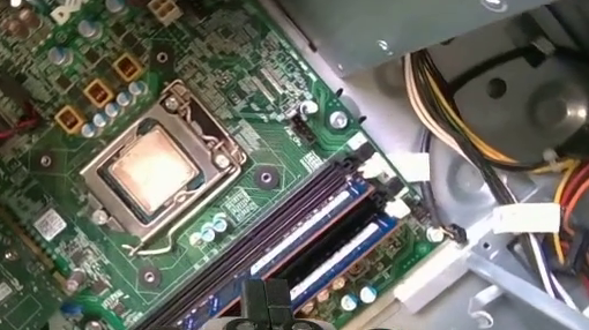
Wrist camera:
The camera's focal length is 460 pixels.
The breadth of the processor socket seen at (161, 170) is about 0.067 meters.
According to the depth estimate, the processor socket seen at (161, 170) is 0.214 meters from the camera.
